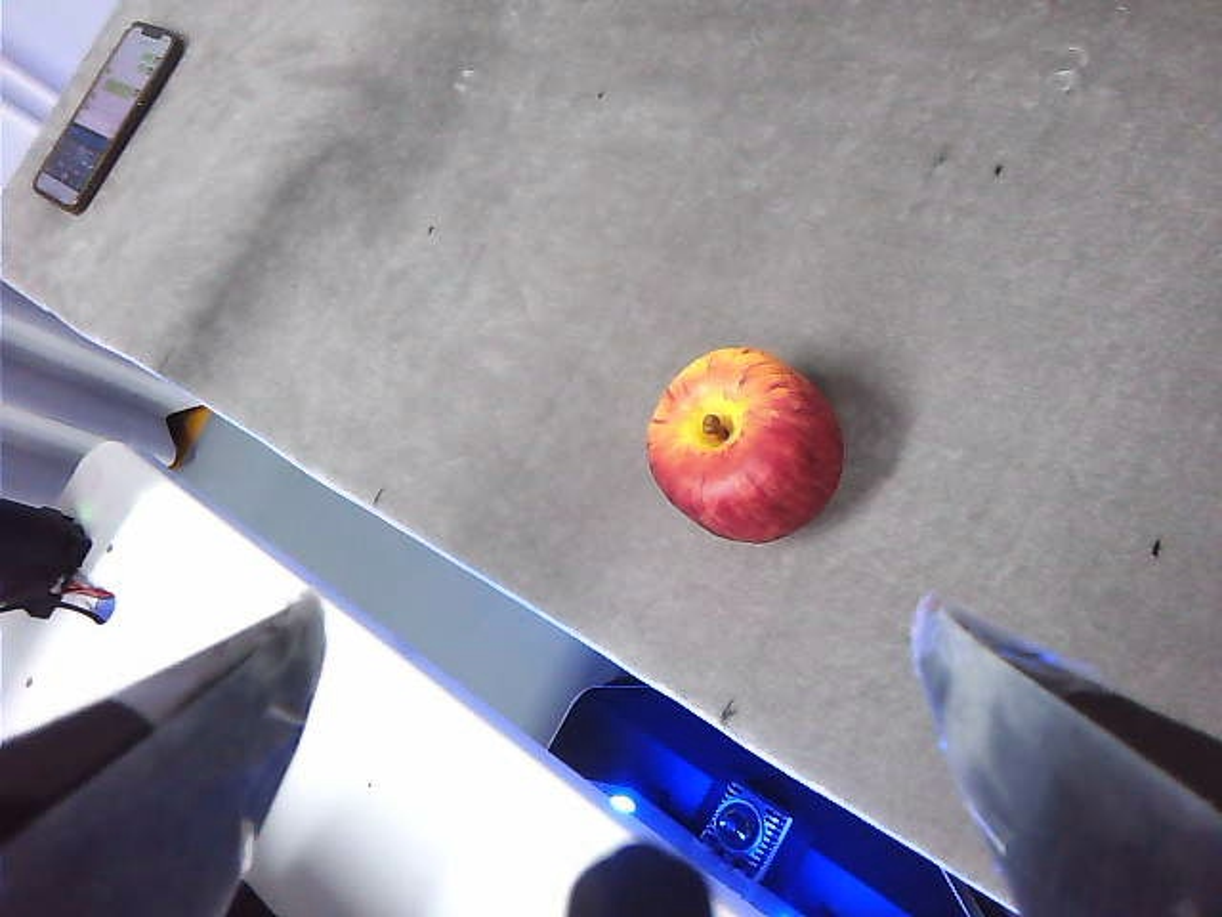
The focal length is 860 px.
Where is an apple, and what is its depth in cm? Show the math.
Position in the image: (745, 444)
Edges: (670, 384), (823, 509)
Span in the image = √((823 − 670)² + (509 − 384)²) = 198 px
Real span ≈ 7.3 cm
Depth = focal length × real span ÷ span in the image = 860 × 7.3 ÷ 198 = 31.7 cm
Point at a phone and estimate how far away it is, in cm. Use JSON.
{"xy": [111, 115], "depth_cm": 67.5}
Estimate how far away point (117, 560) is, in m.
0.522
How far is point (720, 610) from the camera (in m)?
0.353
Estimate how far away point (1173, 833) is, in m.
0.082
